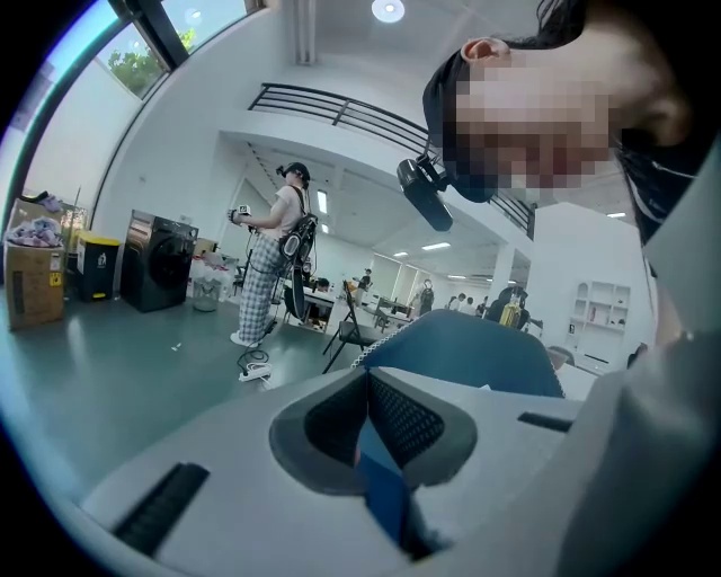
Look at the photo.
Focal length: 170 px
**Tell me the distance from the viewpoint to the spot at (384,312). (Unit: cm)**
~239.7 cm

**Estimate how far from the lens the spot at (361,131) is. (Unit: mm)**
~2079 mm

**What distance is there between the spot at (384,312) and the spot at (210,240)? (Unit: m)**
~3.333 m

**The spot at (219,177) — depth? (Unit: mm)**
~2018 mm

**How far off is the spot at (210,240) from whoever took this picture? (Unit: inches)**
~95.7 in

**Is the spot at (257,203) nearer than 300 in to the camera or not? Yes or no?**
yes

